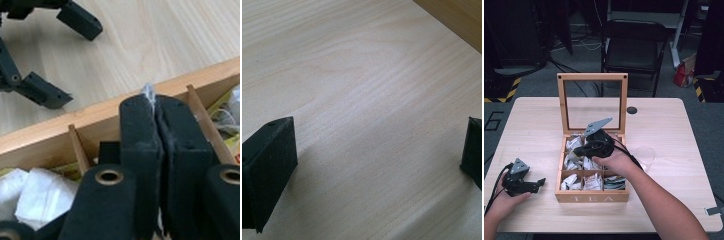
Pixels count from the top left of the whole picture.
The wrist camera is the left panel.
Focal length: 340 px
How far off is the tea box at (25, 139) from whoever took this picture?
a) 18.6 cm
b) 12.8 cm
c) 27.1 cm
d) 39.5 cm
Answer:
a
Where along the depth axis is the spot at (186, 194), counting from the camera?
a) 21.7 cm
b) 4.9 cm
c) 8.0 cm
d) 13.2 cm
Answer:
c
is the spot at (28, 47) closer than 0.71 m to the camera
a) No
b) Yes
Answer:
b
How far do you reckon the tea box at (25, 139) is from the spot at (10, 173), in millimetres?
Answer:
26 mm
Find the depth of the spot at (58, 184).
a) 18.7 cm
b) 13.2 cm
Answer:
a
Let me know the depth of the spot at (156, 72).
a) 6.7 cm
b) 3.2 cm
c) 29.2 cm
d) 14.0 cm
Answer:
c
